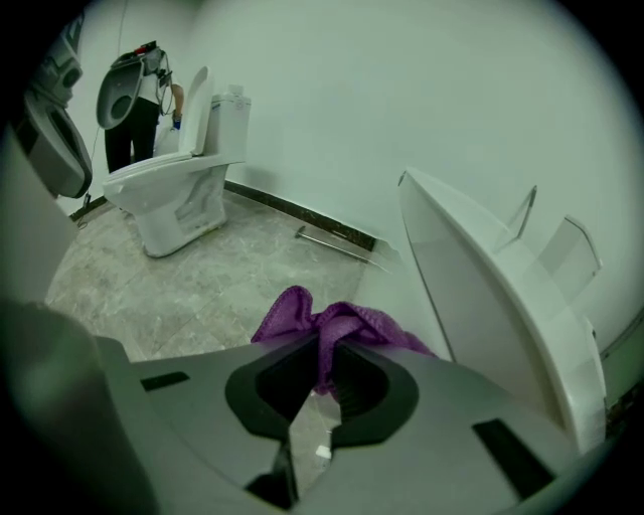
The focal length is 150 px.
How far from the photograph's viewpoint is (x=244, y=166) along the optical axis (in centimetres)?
104.1

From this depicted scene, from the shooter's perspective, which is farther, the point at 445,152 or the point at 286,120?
the point at 286,120

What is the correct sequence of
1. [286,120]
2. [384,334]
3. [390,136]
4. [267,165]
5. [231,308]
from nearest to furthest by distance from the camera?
[384,334] < [231,308] < [390,136] < [286,120] < [267,165]

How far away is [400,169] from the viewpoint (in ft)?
2.141

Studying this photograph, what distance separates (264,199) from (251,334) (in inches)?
39.57

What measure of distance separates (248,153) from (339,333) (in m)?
1.346

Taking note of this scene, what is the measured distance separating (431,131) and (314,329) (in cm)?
89.6

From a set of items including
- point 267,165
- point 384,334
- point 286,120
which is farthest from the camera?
point 267,165

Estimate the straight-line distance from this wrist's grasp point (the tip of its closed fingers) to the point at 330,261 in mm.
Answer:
691

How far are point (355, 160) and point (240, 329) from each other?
0.918 metres

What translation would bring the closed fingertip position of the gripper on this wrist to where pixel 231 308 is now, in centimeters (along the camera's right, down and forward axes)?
(-32.3, 13.2, 37.9)

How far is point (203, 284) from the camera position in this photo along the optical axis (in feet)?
1.722

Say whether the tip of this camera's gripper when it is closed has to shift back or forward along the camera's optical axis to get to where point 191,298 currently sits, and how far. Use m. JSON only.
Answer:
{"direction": "forward", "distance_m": 0.360}

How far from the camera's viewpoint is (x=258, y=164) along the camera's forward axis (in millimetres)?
981

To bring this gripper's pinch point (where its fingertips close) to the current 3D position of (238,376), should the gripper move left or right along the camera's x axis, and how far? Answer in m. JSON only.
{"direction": "left", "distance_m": 0.027}

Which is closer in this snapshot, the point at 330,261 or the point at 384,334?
the point at 384,334

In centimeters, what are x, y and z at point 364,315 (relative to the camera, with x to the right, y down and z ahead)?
(2.8, 4.1, 10.0)

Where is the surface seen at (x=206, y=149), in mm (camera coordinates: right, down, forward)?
(-529, -487, 503)

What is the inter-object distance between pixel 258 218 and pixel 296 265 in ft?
1.629

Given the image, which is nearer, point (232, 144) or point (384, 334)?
point (384, 334)

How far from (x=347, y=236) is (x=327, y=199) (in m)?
0.267

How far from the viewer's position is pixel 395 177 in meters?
0.683

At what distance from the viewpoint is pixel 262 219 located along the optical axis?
968mm

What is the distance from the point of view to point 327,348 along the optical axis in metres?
0.096

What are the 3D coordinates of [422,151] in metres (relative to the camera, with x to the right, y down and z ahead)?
(0.467, -0.502, 0.564)

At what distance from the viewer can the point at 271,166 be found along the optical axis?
948 millimetres

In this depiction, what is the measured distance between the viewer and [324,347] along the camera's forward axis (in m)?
0.096
